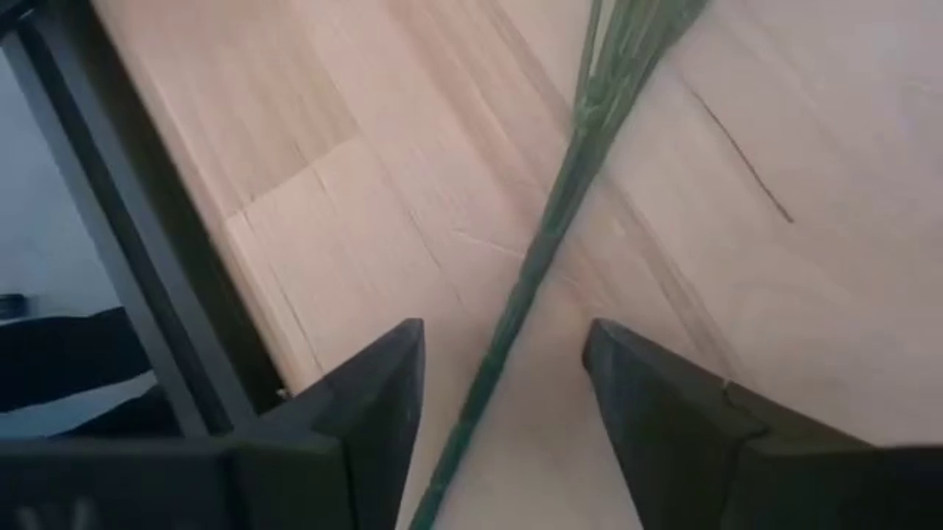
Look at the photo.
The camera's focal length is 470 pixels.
State whether the black frame rail at (134, 251) appears left or right of the gripper.
A. left B. right
A
Which way and how far, horizontally and vertically, to line the fingers up with the green stem at (538, 280)?
Right by 0.5 cm and up by 1.3 cm.
How far does the hand need to go straight ahead to be even with the black frame rail at (134, 251)?
1.7 cm.
Tell me the distance from the camera to the green stem at (538, 280).
A. 10.8 cm B. 5.4 cm C. 21.9 cm
A
In this camera frame, is the black frame rail at (134, 251) above or below where the gripper is pointing, i.e. should it move up or down?
A. down B. up
B
